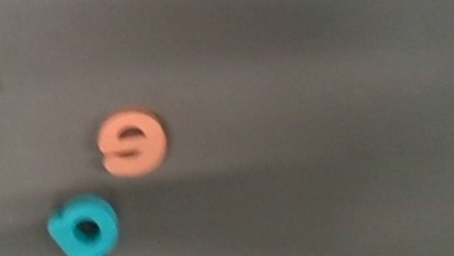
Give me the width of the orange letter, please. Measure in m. 0.026 m.
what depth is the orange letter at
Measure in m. 0.230 m.
